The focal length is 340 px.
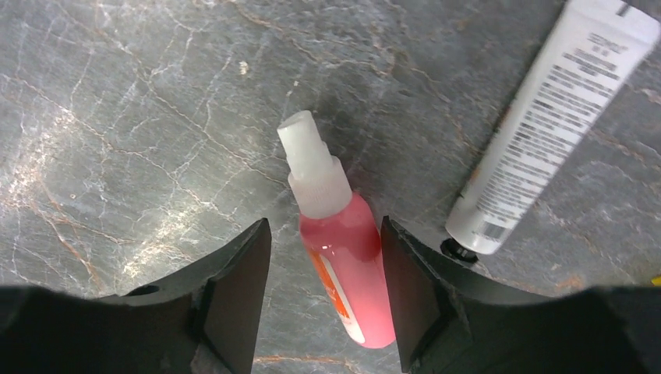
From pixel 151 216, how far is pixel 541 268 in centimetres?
21.0

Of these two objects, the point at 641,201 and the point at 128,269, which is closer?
the point at 641,201

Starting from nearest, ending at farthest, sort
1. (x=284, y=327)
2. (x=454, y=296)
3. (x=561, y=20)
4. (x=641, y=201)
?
(x=454, y=296) < (x=561, y=20) < (x=641, y=201) < (x=284, y=327)

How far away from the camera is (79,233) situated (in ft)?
0.570

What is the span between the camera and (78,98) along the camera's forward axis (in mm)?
135

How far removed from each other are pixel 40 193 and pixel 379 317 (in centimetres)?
17.0

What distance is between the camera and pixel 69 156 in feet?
0.488

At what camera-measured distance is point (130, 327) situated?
0.159 ft

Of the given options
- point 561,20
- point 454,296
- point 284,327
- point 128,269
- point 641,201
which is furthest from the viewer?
point 284,327

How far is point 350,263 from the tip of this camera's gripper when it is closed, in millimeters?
22

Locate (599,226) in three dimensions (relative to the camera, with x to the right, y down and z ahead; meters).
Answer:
(0.137, 0.019, 0.170)

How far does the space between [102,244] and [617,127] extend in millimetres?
251

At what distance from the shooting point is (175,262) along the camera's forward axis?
0.608ft

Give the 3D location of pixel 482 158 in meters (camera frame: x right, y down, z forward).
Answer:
(0.065, -0.013, 0.143)

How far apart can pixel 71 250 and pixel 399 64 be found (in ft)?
0.629

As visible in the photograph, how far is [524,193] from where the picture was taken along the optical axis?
0.137m

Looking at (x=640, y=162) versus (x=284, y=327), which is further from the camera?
(x=284, y=327)

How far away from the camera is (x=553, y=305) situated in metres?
0.041

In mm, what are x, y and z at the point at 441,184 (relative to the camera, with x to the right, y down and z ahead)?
(52, -2, 156)

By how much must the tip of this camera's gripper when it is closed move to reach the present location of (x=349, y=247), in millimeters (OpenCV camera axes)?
(10, 7, -16)

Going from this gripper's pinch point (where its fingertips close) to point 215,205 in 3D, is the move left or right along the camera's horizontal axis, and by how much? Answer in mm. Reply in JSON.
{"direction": "left", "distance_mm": 53}

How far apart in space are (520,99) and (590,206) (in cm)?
7.8

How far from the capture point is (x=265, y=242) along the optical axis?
5.40 inches

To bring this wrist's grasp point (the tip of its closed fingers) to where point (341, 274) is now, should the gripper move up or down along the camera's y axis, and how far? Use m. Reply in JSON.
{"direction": "down", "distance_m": 0.019}

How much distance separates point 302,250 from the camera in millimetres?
179

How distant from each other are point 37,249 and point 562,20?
0.864ft

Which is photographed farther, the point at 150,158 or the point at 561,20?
the point at 150,158
